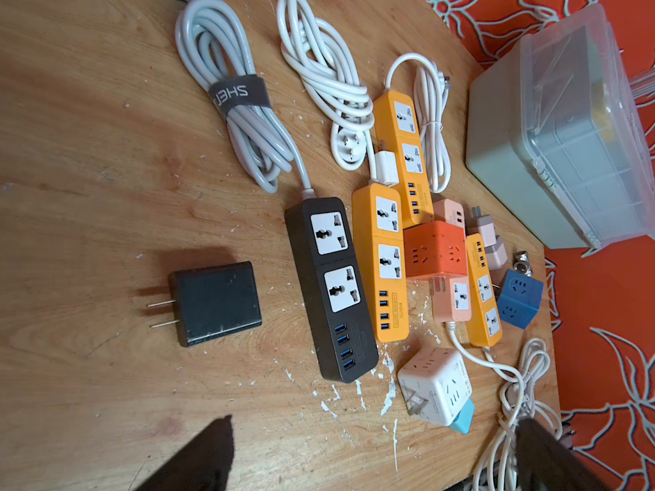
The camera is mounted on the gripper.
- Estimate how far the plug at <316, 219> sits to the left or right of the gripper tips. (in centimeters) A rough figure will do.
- Left by 5 centimetres
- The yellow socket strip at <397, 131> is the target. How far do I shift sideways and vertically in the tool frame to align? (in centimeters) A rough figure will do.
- Right by 3 centimetres, up by 5 centimetres
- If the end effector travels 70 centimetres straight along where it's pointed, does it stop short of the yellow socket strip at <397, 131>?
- No
